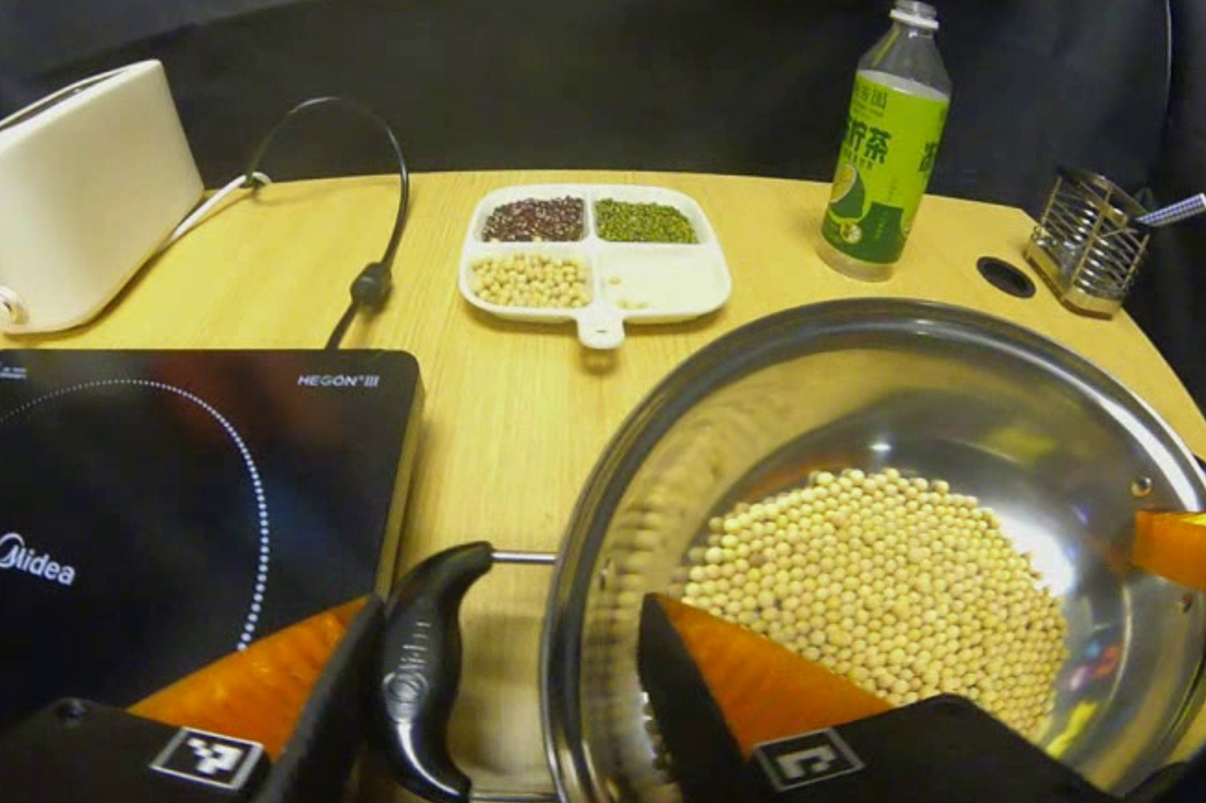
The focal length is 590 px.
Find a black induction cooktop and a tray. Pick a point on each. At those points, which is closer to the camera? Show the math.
Black induction cooktop: at (143, 504), depth ~ 16.7 cm
Tray: at (660, 283), depth ~ 31.4 cm
Depths: 16.7 < 31.4
Closer: black induction cooktop
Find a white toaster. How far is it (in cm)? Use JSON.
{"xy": [69, 187], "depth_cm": 27.5}
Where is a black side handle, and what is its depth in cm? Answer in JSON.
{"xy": [423, 615], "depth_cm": 12.5}
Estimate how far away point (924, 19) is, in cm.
21.6
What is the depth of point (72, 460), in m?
0.18
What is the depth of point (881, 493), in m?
0.19
